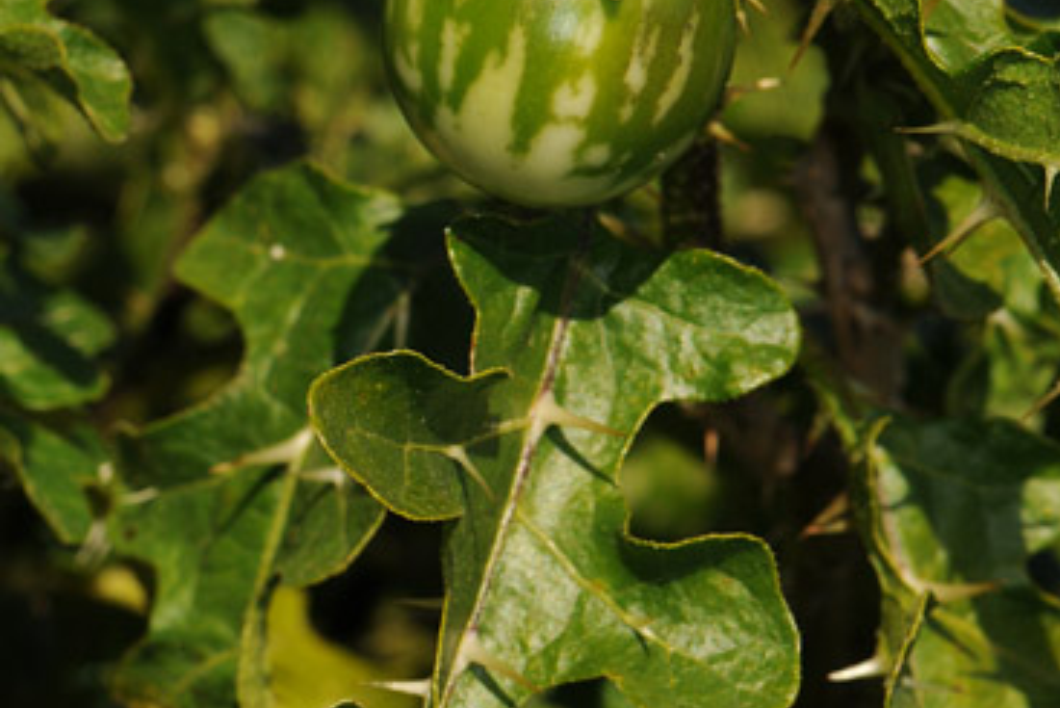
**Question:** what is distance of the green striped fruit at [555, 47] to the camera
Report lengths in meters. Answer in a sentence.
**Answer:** Seen from the camera, the green striped fruit at [555, 47] lies at a depth of 0.227 meters.

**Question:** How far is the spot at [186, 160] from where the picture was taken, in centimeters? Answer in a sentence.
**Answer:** Measured from the camera, the spot at [186, 160] is 36.0 centimeters away.

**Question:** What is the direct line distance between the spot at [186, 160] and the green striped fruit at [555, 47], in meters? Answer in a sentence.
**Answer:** The distance of the spot at [186, 160] from the green striped fruit at [555, 47] is about 0.140 meters.

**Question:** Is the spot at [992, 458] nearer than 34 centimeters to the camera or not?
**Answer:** yes

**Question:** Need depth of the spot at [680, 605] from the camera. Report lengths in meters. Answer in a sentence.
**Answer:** In this image, the depth of the spot at [680, 605] is roughly 0.249 meters.

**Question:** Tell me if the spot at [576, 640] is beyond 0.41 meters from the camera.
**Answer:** no

